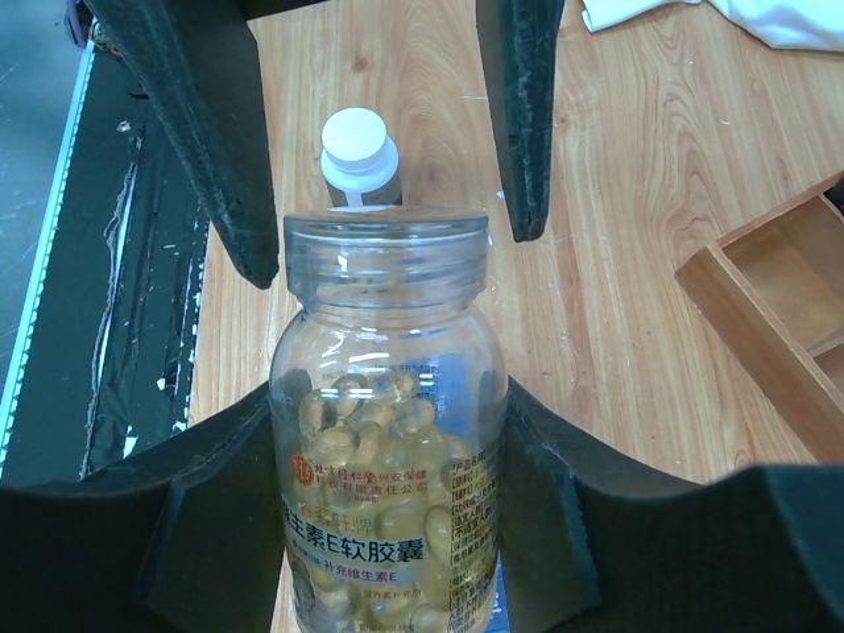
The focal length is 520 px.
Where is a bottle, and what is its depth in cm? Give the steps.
Position in the image: (359, 161)
Edges: (320, 159), (397, 155)
Span in pixels = √((397 - 320)² + (159 - 155)²) = 77 px
Physical span ≈ 4.7 cm
Distance from the camera = focal length · physical span / span in pixels = 520 · 4.7 / 77 = 31.7 cm
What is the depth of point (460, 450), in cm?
9.5
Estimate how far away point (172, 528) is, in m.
0.067
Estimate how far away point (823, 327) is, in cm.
34.6
